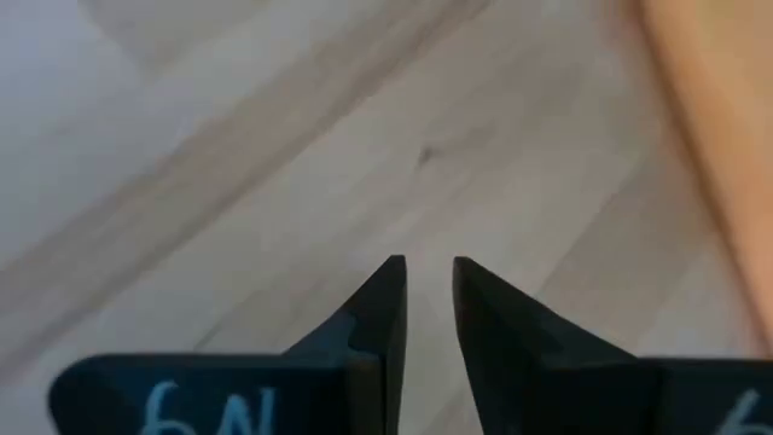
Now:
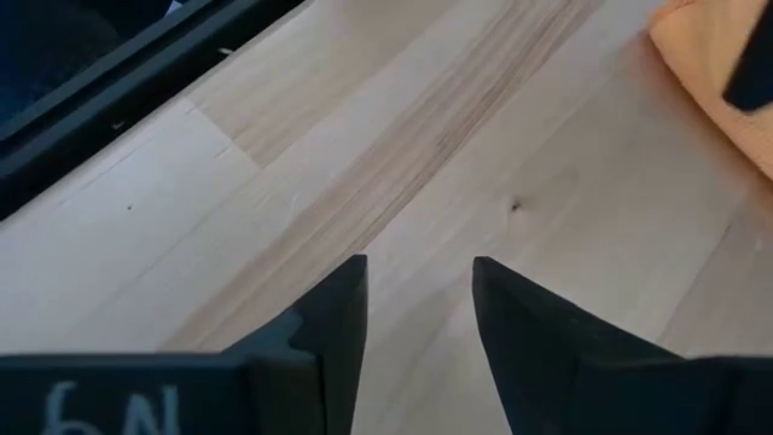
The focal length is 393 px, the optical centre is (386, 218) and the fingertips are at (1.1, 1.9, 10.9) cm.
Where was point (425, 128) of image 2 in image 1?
[340, 64]
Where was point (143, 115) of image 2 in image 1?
out of view
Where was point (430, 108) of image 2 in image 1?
[349, 43]
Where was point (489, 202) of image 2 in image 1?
[402, 149]
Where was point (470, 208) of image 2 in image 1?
[380, 152]
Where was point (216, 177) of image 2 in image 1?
[92, 77]
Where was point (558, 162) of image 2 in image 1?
[474, 117]
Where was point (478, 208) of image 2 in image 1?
[391, 154]
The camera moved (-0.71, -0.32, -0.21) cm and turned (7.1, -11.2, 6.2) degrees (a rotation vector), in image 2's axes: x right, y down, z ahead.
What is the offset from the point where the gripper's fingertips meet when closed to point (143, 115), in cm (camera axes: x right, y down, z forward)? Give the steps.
In image 1: out of view, so can't triangulate
Depth: about 14.8 cm
Right of the camera: about -9.3 cm
Down from the camera: about -3.9 cm
From the fingertips = (right, down, depth) - fingertips = (-9.3, -3.9, 14.8) - (1.1, 1.9, 10.9) = (-10.4, -5.8, 3.9) cm
If I closed now, would that point be between the fingertips? no
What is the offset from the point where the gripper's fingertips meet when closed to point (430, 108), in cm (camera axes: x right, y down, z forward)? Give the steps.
In image 1: (349, 43)
Lens distortion: small
With the camera's turn undone = (349, 43) rotated by (-7.1, 11.2, -6.2) degrees = (411, 100)
Disparity in x = 411 - 430 = -19 px
Pixels from centre = 411 - 386 = 25 px
Depth = (focal length * move right - pixels from centre * move ahead) / disparity = (393 * (-0.71) - 25 * (-0.21)) / (-19) = (-279.03 - (-5.25)) / (-19) = -273.78 / (-19) = 14.4 cm
Right of the camera = (x - centre x) * depth / focal length = (430 - 386) * 14.4 / 393 = 1.6 cm
Down from the camera = (y - centre y) * depth / focal length = (108 - 218) * 14.4 / 393 = -4.0 cm
From the fingertips = (right, down, depth) - fingertips = (1.6, -4.0, 14.4) - (1.1, 1.9, 10.9) = (0.5, -5.9, 3.5) cm
If I closed now, would that point be between the fingertips? no
